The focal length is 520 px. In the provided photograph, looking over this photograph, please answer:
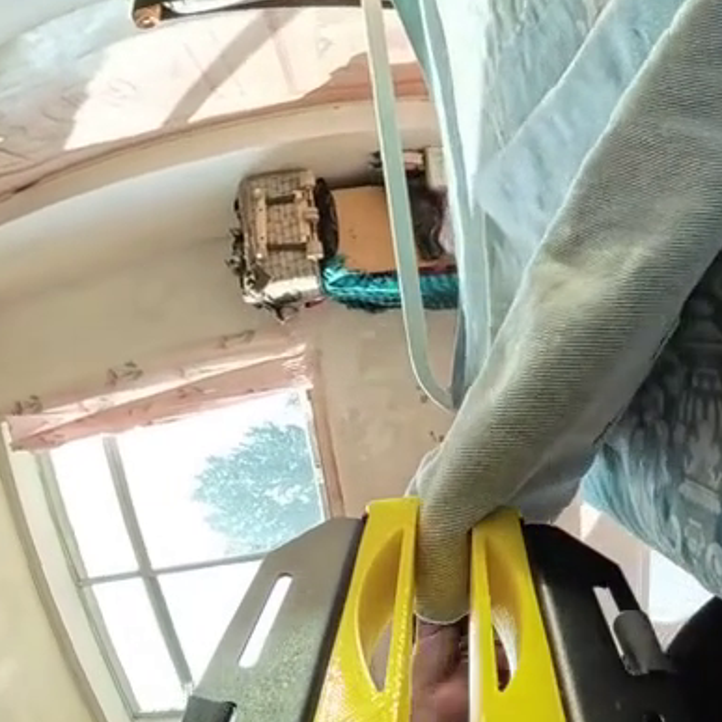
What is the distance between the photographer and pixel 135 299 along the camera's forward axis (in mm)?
4228

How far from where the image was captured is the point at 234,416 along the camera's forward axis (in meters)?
4.62

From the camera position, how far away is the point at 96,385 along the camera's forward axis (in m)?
4.19

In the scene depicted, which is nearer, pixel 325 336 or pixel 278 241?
pixel 278 241

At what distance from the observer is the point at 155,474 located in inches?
185.23

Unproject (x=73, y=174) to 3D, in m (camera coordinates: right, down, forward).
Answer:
(-1.657, -1.162, 2.846)

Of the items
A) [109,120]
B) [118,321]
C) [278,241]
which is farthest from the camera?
[118,321]

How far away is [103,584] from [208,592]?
115.0cm

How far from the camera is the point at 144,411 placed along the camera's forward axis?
4263 millimetres

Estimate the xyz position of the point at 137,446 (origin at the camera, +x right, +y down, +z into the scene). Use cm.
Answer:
(-209.2, 69.2, 467.0)

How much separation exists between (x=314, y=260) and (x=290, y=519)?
2.54 m

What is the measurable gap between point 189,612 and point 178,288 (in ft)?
10.47

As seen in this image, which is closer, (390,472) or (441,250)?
(441,250)

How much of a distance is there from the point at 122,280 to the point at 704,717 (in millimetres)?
4631

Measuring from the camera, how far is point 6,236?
314.2cm

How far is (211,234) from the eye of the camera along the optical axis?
413.9 cm

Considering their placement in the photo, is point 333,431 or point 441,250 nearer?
point 441,250

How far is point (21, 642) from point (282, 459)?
2.98 m

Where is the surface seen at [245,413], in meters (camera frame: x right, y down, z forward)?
(-1.020, 0.425, 4.605)

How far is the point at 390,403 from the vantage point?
178.08 inches

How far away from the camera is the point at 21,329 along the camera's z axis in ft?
13.84

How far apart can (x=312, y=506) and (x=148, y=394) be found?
1.76 m

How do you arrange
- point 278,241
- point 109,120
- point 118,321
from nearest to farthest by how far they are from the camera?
point 109,120
point 278,241
point 118,321
